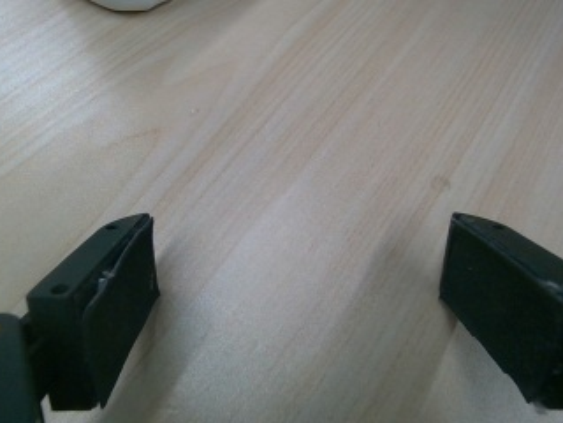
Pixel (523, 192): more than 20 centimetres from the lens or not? no
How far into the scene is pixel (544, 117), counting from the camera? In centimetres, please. ~13.9 centimetres
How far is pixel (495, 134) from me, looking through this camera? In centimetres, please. ~13.4 centimetres
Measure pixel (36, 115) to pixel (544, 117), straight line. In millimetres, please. ~180 millimetres
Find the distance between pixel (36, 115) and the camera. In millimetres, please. ~130 millimetres
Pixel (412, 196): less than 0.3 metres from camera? yes
